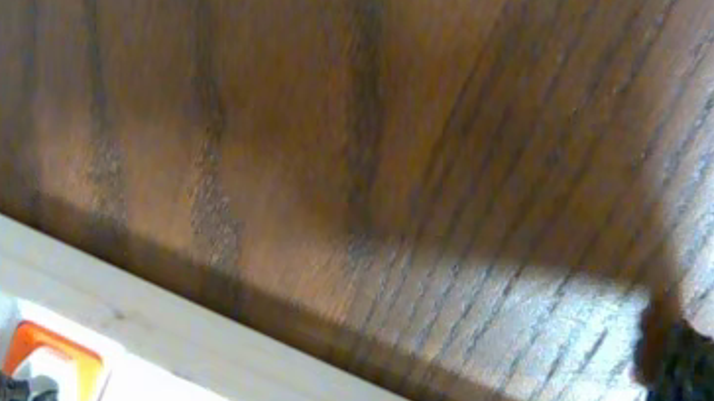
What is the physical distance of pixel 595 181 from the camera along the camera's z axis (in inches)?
3.60

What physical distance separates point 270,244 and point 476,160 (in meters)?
0.036

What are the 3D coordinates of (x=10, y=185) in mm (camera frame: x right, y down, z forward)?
(-63, -3, 111)

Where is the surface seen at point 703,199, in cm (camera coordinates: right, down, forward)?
(4.7, 0.0, 9.0)

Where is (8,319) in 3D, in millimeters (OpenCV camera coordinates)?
(-56, 19, 99)

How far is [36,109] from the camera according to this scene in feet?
0.340

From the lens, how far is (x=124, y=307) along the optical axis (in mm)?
105

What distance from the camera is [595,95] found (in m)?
0.086

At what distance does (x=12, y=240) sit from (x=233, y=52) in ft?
0.173

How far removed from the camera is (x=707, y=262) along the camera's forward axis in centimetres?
9.3

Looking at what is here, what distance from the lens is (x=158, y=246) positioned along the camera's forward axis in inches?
4.34

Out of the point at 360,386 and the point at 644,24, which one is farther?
the point at 360,386

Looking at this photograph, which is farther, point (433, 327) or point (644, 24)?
point (433, 327)

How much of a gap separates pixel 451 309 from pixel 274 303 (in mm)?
30

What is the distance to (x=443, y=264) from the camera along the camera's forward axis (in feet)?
0.333

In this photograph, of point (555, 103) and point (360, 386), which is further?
point (360, 386)

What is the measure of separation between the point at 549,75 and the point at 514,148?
11 millimetres

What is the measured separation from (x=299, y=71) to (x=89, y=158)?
41 mm

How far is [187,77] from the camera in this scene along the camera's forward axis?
0.315ft

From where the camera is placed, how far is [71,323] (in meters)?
0.099
